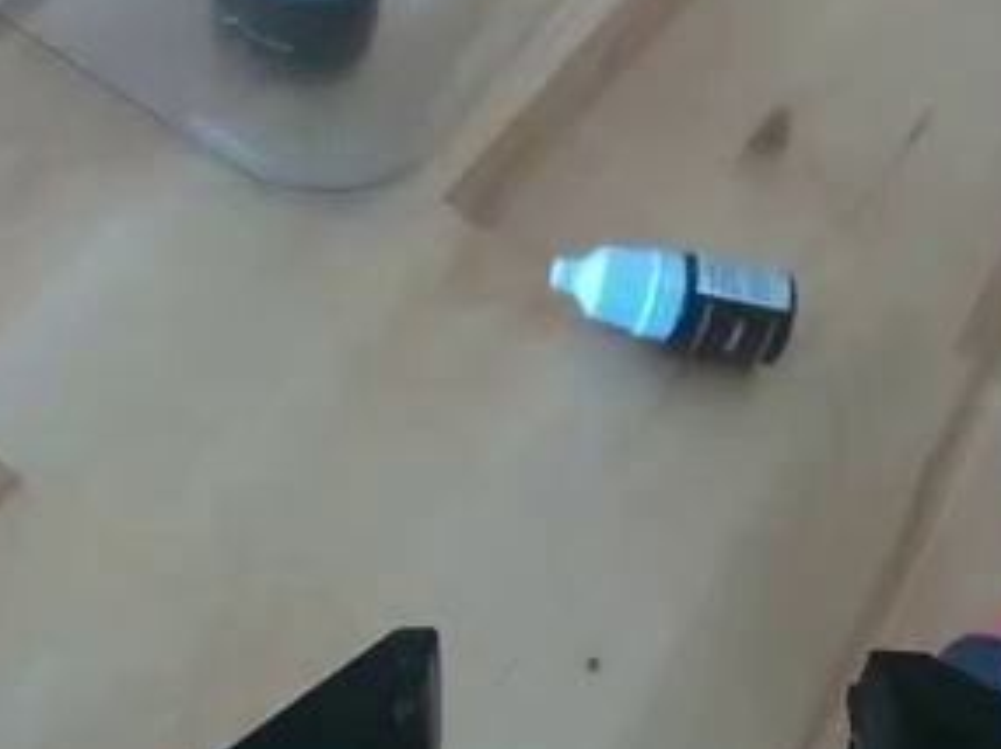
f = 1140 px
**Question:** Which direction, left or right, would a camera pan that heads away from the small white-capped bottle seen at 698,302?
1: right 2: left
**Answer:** 2: left

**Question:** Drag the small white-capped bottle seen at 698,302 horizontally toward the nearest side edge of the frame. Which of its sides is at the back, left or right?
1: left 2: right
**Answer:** 1: left

